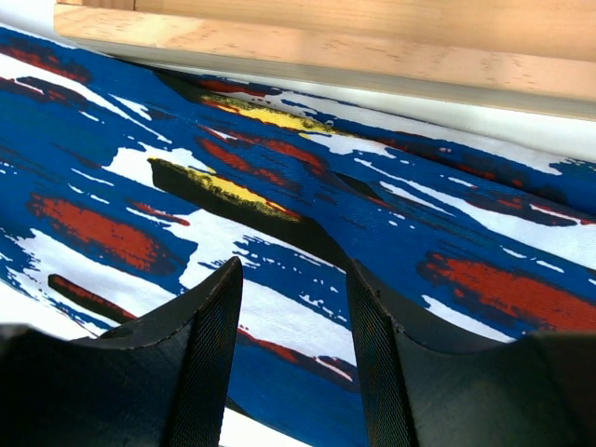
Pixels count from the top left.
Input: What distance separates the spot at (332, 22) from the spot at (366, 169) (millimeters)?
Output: roughly 90 mm
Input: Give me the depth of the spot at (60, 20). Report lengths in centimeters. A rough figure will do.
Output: I'd say 20 cm.
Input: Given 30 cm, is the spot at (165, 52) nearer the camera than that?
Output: Yes.
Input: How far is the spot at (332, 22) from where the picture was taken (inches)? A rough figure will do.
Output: It's roughly 9 in from the lens.
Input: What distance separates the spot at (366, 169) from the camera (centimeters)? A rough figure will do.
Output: I'd say 22 cm.
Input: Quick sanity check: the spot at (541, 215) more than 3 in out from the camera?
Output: Yes.
